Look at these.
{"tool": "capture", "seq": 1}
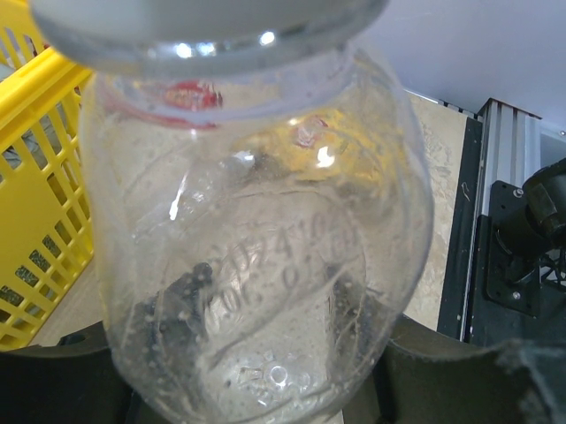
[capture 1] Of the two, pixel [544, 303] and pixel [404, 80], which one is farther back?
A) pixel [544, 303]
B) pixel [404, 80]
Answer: B
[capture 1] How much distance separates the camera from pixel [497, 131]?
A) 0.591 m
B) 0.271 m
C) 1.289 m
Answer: A
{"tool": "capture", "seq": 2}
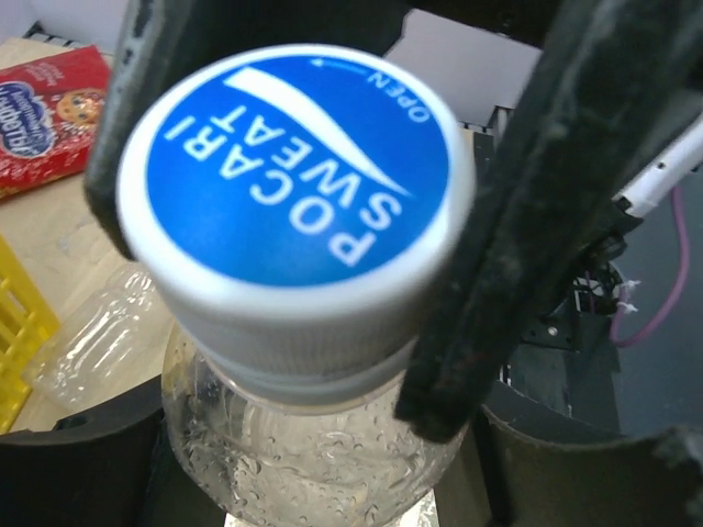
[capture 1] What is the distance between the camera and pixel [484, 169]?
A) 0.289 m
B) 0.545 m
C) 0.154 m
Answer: B
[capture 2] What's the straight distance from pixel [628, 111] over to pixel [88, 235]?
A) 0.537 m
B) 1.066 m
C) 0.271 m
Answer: A
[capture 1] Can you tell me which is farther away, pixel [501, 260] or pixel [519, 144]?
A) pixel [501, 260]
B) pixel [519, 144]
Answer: B
